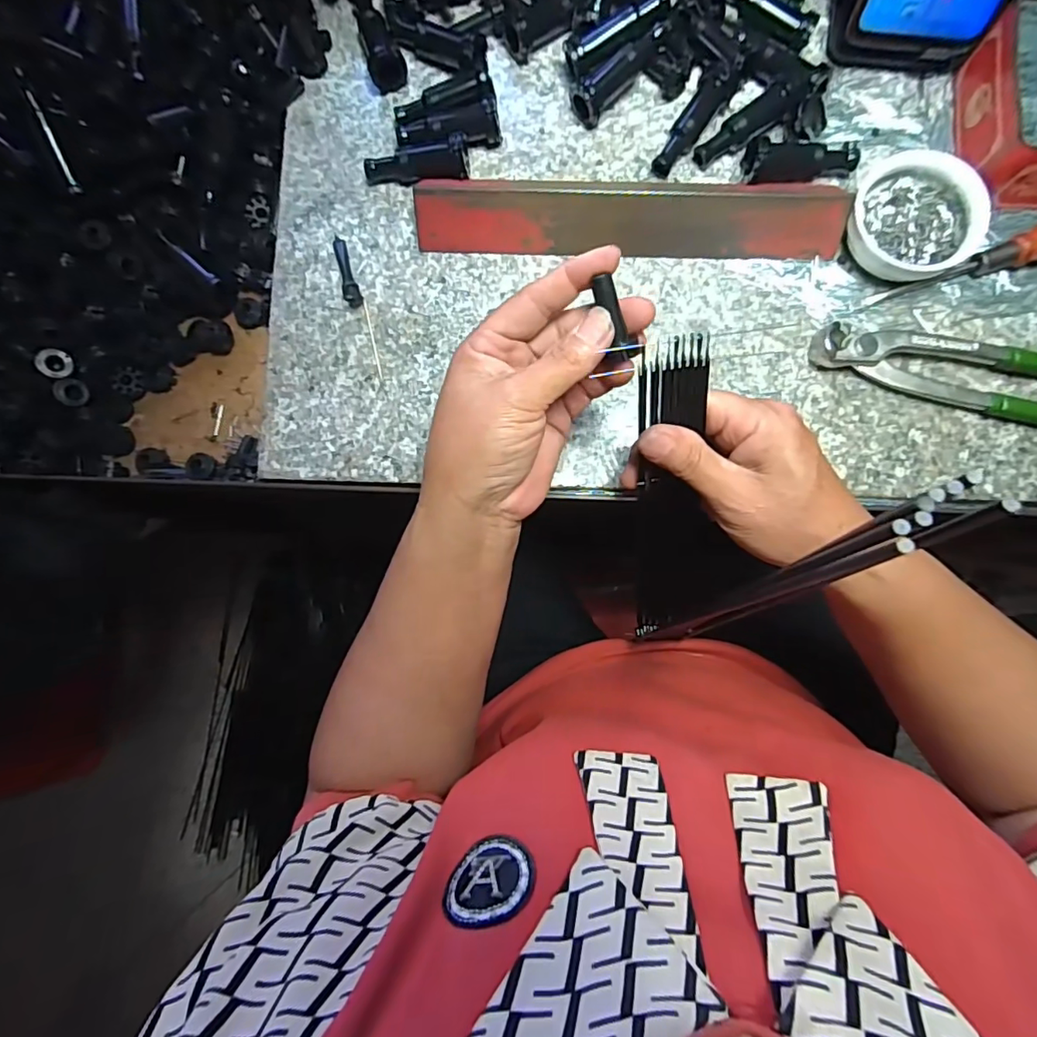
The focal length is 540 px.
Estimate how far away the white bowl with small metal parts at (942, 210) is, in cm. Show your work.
Endpoints: (848, 217), (990, 217)
Physical size ~ 8.5 cm
Size in the image = 990 - 848 = 142 px
Depth = focal length * physical size / size in the image = 540 * 8.5 / 142 = 32.3 cm
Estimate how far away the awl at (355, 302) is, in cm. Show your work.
Endpoints: (334, 237), (383, 383)
Physical size ~ 9.9 cm
Size in the image = sqrt((383 - 334)**2 + (383 - 237)**2) = 154 px
Depth = focal length * physical size / size in the image = 540 * 9.9 / 154 = 34.7 cm
